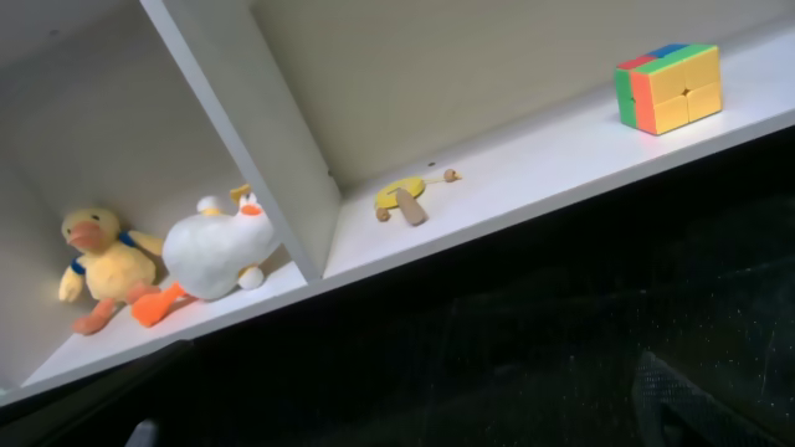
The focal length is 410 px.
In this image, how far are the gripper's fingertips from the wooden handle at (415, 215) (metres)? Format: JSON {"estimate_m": 0.252}
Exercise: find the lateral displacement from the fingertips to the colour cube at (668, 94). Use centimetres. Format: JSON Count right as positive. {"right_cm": 19.8}
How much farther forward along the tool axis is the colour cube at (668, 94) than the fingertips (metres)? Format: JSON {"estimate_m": 0.241}
